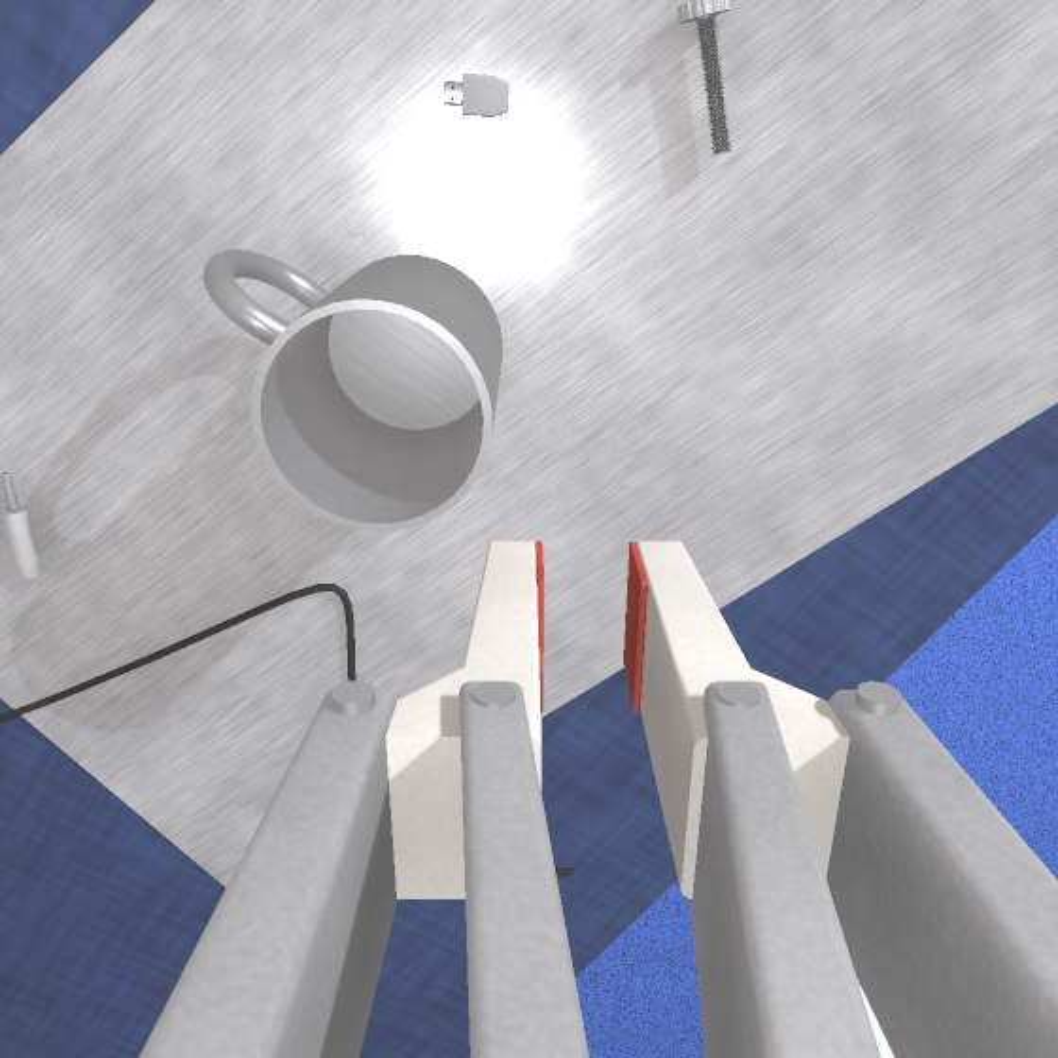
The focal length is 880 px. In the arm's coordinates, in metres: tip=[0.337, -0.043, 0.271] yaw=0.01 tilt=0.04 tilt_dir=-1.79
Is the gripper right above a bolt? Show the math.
Bolt: at (711, 65)
Spot straight below the gripper: (552, 313)
Gap right in the image ~ 0.057 m
Gap up in the image ~ 0.093 m
Image right, in the arm's axes = (cos(yaw), sin(yaw)) = (cos(0.01), sin(0.01)) = (1.000, 0.010)
Image up, in the arm's axes = (-sin(yaw), cos(yaw)) = (-0.010, 1.000)
Move = gap right * image right + gap up * image up = 0.057 * (1.000, 0.010) + 0.093 * (-0.010, 1.000) = (0.056, 0.094) m
New position = tip + move = (0.337, -0.043) + (0.056, 0.094) = (0.393, 0.051) m
Length of the move = sqrt(0.056**2 + 0.094**2) = 0.109 m
Lined up (within 0.02 m)? 0.109 >= 0.02, so no
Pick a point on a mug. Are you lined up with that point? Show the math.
Mug: at (371, 386)
Spot straight below the gripper: (552, 313)
Gap right in the image ~ -0.079 m
Gap up in the image ~ -0.031 m
Image right, in the arm's axes = (cos(yaw), sin(yaw)) = (cos(0.01), sin(0.01)) = (1.000, 0.010)
Image up, in the arm's axes = (-sin(yaw), cos(yaw)) = (-0.010, 1.000)
Move = gap right * image right + gap up * image up = -0.079 * (1.000, 0.010) + (-0.031) * (-0.010, 1.000) = (-0.079, -0.032) m
New position = tip + move = (0.337, -0.043) + (-0.079, -0.032) = (0.258, -0.075) m
Length of the move = sqrt((-0.079)**2 + (-0.032)**2) = 0.085 m
Lined up (within 0.02 m)? 0.085 >= 0.02, so no
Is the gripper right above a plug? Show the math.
Plug: at (478, 95)
Spot straight below the gripper: (552, 313)
Gap right in the image ~ -0.029 m
Gap up in the image ~ 0.083 m
Image right, in the arm's axes = (cos(yaw), sin(yaw)) = (cos(0.01), sin(0.01)) = (1.000, 0.010)
Image up, in the arm's axes = (-sin(yaw), cos(yaw)) = (-0.010, 1.000)
Move = gap right * image right + gap up * image up = -0.029 * (1.000, 0.010) + 0.083 * (-0.010, 1.000) = (-0.030, 0.083) m
New position = tip + move = (0.337, -0.043) + (-0.030, 0.083) = (0.307, 0.040) m
Length of the move = sqrt((-0.030)**2 + 0.083**2) = 0.088 m
Lined up (within 0.02 m)? 0.088 >= 0.02, so no
